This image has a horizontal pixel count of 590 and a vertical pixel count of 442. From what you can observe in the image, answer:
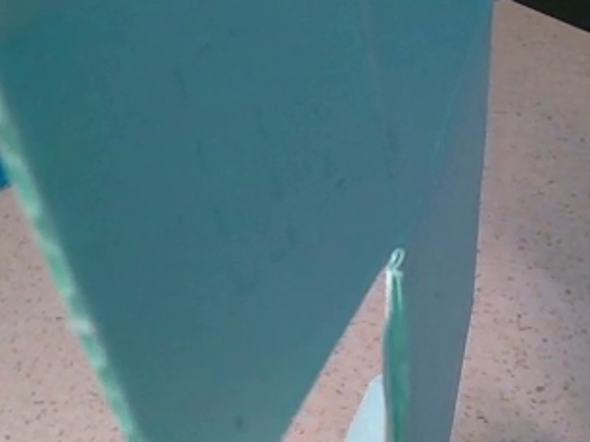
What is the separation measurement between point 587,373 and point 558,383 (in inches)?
0.72

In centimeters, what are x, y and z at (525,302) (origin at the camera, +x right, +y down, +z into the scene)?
(14.7, 5.2, 46.7)

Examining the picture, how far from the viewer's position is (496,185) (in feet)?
1.88

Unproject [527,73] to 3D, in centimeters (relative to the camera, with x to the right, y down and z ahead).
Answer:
(22.0, -13.8, 70.6)

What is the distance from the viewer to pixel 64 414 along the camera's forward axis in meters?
0.47

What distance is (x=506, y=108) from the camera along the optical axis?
66.1cm

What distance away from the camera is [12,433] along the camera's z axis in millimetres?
462

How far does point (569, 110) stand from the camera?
642mm

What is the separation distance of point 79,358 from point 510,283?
0.29m

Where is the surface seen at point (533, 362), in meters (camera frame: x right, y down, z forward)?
(0.141, 0.083, 0.427)

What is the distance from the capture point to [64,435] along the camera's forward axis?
453mm

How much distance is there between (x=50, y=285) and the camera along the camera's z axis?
57.6 centimetres

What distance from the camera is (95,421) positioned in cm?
45.7

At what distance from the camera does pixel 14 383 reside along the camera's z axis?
49.8 cm
